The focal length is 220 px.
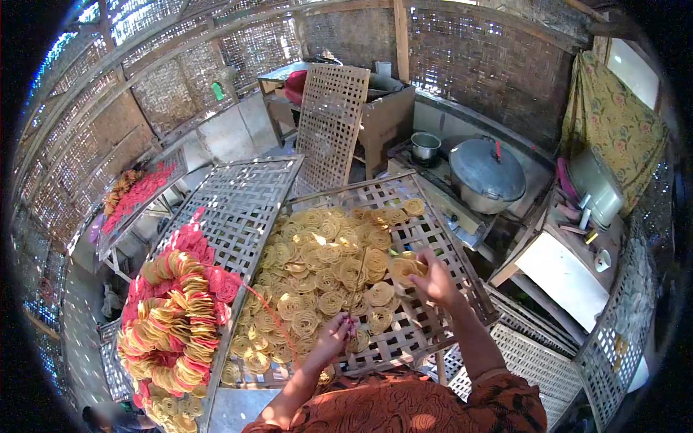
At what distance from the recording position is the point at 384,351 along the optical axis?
0.442 meters

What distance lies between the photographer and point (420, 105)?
1.402 m

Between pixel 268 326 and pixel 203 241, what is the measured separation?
36.8cm

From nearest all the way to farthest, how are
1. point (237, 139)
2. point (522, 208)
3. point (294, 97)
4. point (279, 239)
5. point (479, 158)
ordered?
point (279, 239) → point (479, 158) → point (522, 208) → point (294, 97) → point (237, 139)

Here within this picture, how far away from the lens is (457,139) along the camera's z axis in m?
1.213

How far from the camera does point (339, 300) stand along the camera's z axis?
51.8 cm

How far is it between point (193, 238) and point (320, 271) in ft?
1.564

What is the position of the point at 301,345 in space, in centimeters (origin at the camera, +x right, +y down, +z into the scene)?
(-11.1, 31.8, 45.7)

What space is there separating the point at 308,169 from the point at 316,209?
1.059 meters

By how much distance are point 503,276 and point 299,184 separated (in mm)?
1597

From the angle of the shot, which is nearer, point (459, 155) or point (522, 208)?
point (459, 155)

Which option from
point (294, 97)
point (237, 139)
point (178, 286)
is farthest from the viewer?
point (237, 139)

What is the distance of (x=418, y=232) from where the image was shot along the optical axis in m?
0.637

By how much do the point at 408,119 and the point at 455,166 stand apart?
0.689 meters

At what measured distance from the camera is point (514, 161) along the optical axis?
0.901m

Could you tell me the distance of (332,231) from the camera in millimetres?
642

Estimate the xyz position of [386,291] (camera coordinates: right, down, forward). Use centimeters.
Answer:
(9.7, 19.3, 52.1)

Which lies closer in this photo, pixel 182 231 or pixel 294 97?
pixel 182 231

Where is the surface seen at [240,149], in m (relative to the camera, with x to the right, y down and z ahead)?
(-1.108, -0.664, 2.037)

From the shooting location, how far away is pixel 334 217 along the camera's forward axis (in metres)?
0.684

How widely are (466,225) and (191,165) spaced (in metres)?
2.318

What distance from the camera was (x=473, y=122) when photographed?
1167 millimetres

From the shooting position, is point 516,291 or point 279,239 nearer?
point 279,239
